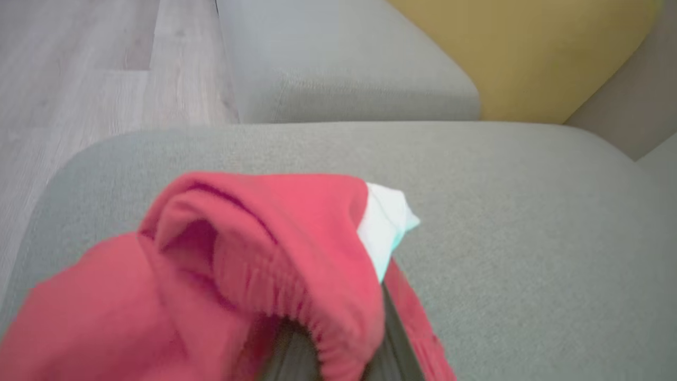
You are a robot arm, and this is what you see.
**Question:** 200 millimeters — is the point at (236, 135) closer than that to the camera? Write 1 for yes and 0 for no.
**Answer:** 0

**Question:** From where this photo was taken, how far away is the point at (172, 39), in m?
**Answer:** ~1.15 meters.

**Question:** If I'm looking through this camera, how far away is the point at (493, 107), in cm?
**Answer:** ~69 centimeters.

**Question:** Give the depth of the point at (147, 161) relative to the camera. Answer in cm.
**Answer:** ~28 centimeters.

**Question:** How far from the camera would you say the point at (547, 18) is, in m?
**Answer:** ~0.56 meters.

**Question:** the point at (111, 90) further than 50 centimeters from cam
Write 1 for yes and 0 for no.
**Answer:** 1

